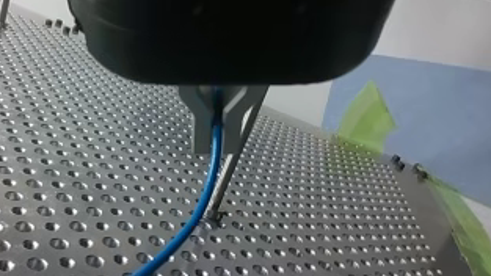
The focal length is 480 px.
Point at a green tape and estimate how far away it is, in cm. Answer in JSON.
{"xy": [367, 124], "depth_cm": 68.3}
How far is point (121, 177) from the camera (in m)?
0.325
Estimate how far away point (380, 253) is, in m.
0.355
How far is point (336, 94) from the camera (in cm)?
100.9
